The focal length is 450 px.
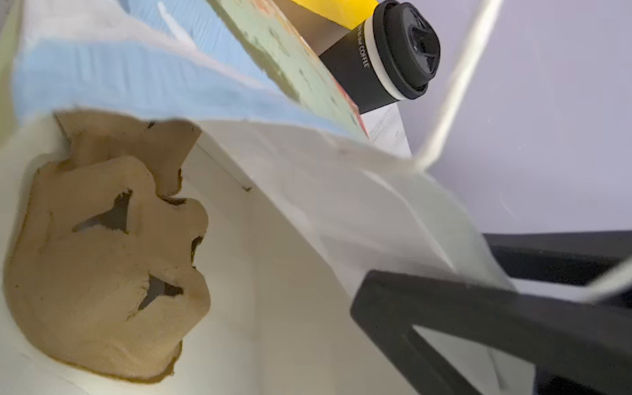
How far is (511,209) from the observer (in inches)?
29.37

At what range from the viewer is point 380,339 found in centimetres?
13.7

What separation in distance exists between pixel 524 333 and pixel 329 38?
46.0cm

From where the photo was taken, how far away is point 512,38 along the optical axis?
73.3 cm

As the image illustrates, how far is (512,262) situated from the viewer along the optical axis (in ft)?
0.480

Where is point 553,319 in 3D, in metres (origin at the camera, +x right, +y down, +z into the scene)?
(0.050, 0.025, 0.116)

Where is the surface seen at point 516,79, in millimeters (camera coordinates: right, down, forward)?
(261, -150, 734)

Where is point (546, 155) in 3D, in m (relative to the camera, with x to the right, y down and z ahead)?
(0.295, -0.050, 0.722)

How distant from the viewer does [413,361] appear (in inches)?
5.29

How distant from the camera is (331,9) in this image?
20.75 inches

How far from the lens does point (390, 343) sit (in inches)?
5.36

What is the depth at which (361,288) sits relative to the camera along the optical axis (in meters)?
0.135

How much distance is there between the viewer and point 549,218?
0.724 meters
